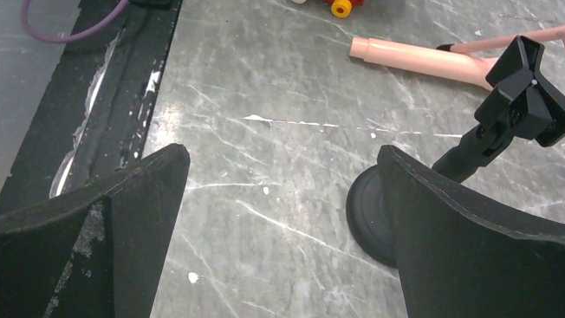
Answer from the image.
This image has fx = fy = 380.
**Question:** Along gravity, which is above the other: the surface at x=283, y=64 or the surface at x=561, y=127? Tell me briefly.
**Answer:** The one that's higher is the surface at x=561, y=127.

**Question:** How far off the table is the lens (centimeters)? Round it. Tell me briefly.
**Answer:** The lens's height over the table is 38 cm.

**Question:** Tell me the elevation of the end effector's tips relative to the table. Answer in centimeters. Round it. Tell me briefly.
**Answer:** The tool tip's height over the table is 24 cm.

